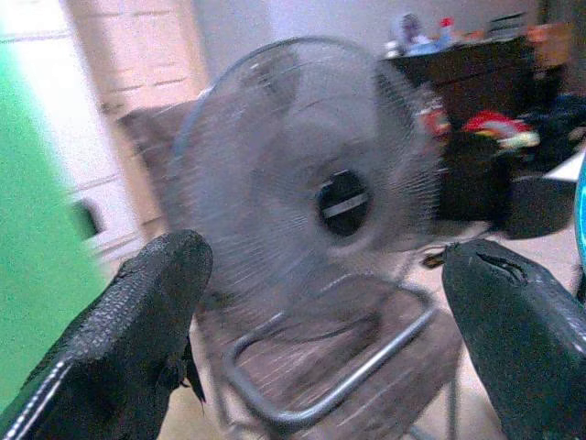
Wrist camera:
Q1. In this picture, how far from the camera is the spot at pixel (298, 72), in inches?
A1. 17.9

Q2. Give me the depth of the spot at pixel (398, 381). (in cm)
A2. 56.2

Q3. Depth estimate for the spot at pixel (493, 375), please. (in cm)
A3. 7.9

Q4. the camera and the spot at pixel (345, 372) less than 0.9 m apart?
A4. Yes

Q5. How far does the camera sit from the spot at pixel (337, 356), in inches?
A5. 24.0

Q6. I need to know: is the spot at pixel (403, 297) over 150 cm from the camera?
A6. No

